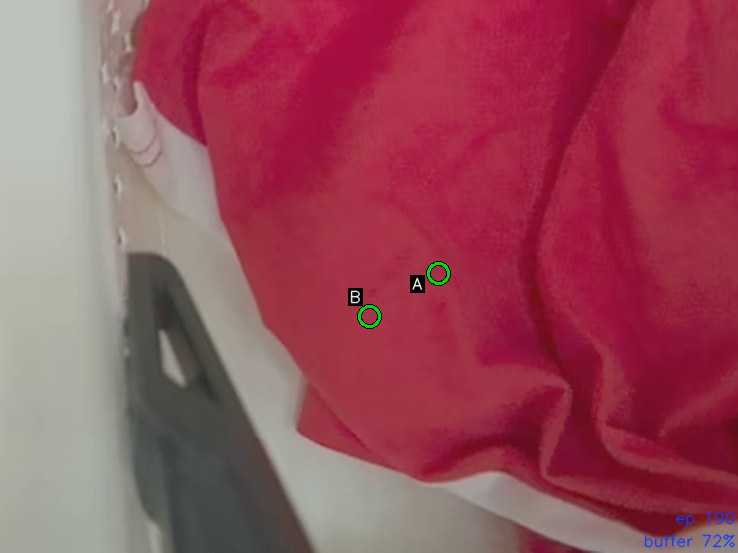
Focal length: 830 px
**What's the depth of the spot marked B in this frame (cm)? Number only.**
17.4

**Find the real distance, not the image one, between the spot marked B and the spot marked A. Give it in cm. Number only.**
1.7

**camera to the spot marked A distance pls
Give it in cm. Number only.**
18.0

